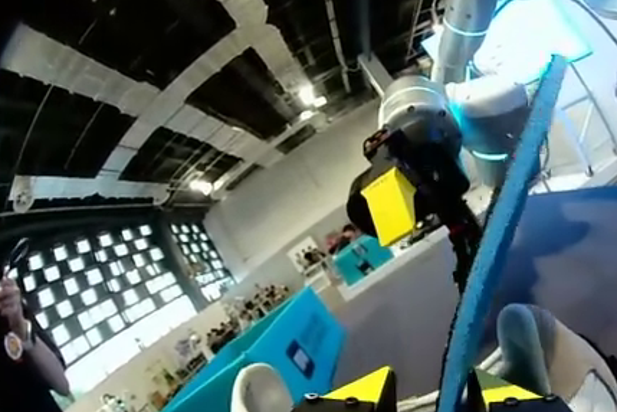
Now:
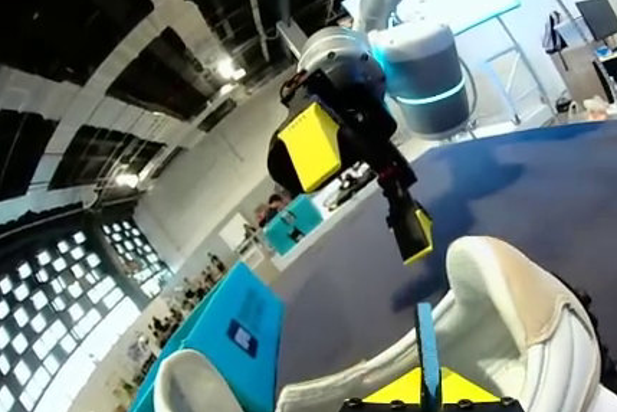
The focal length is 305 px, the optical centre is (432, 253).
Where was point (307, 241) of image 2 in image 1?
[375, 275]
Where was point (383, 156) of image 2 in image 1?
[455, 214]
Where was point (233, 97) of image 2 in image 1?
[313, 123]
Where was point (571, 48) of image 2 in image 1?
out of view
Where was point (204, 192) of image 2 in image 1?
[278, 212]
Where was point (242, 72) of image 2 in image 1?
[322, 100]
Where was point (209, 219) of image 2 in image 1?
[279, 238]
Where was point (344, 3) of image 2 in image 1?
[423, 43]
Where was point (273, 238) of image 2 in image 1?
[342, 267]
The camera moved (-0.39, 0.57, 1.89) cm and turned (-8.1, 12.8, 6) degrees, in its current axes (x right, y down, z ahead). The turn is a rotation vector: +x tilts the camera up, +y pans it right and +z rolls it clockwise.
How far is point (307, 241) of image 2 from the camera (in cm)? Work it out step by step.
Match in image 1: (375, 275)
Lens distortion: too large to triangulate
Estimated depth ~ 138.0 cm
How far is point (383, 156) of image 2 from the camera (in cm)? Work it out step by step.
Match in image 1: (455, 214)
Lens distortion: small
Corrected for the turn = (455, 214) rotated by (8.1, -12.8, -6) degrees = (379, 170)
Disparity in y = 170 - 156 = 14 px
Pixels from centre = 170 - 253 = -83 px
Depth = (focal length * move down - pixels from centre * move ahead) / disparity = (305 * 0.57 - (-83) * 1.89) / 14 = (173.85 - (-156.87)) / 14 = 330.72 / 14 = 23.6 cm
